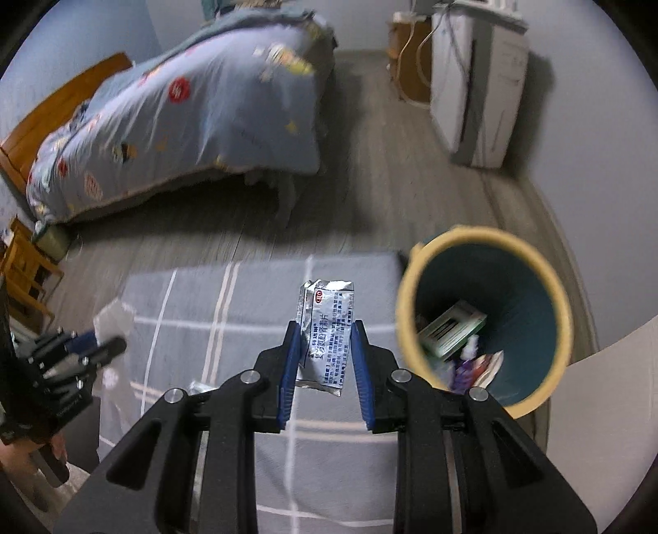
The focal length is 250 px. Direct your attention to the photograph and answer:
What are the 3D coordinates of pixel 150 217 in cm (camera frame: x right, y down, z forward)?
(-76.7, -22.7, 89.5)

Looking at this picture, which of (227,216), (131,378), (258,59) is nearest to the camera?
(131,378)

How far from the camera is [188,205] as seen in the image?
2.877 ft

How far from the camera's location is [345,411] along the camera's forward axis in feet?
0.83

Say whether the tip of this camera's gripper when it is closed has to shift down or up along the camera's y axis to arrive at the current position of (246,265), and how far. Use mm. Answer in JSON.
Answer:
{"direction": "up", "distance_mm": 42}

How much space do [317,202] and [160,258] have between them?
58.4 cm

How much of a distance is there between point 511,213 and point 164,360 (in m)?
0.98

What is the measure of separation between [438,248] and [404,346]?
5.49 inches

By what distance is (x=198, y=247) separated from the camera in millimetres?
749

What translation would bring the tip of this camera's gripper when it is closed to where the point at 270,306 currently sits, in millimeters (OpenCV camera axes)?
(-77, 15, 211)

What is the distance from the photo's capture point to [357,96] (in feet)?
4.15

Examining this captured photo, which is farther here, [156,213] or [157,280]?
[156,213]

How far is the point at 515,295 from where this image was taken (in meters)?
0.33

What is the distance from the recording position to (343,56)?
2.13m

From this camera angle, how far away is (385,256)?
1.154 feet

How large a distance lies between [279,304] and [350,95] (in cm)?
148.8

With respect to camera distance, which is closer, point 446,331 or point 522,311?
point 522,311

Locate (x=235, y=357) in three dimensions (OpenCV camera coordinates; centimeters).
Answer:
(-12.1, 11.9, 30.8)

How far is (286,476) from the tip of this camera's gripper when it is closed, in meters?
0.23

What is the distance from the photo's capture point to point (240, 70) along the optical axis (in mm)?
416

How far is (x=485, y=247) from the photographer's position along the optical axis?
0.32 metres

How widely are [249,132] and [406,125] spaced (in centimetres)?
83.3

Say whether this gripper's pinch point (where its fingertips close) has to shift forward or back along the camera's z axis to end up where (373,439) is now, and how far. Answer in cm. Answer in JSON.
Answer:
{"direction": "forward", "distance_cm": 9.9}

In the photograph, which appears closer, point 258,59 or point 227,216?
point 258,59

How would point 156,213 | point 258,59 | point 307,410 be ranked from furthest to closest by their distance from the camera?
point 156,213 → point 258,59 → point 307,410

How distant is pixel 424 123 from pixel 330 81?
982 millimetres

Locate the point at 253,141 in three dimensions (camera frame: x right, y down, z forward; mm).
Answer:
(-167, -295, 515)
